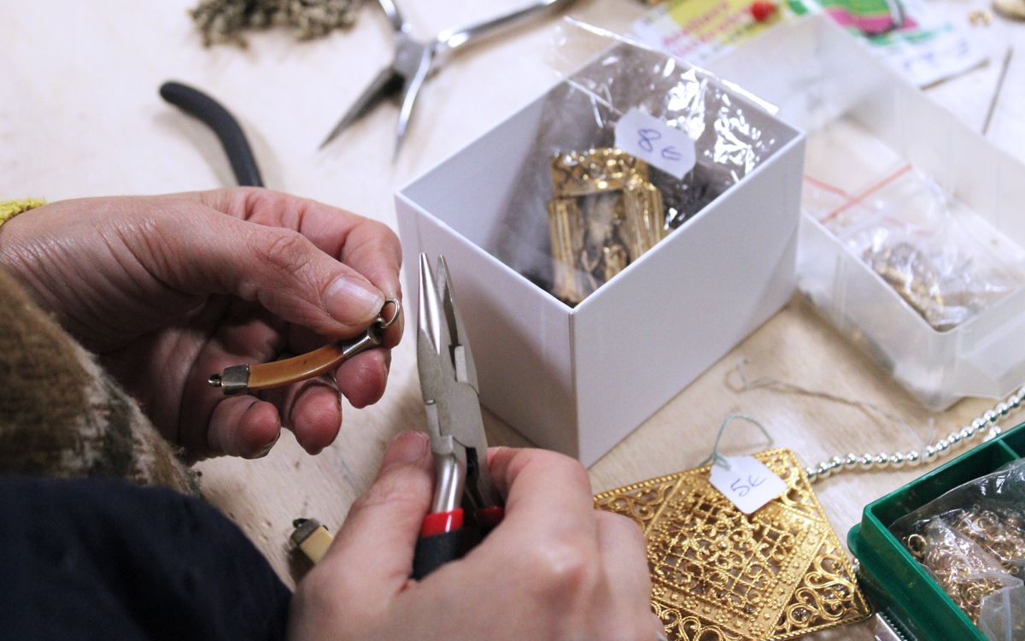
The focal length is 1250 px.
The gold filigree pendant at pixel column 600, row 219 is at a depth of 43.1 cm.
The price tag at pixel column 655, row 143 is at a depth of 43.6 cm.
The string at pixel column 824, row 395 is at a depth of 42.2 cm.
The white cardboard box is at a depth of 37.5 cm.
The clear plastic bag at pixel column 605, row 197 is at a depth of 43.2 cm.
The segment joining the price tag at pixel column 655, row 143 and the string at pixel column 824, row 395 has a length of 10.4 cm.
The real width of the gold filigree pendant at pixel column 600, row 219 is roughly 4.1 cm.
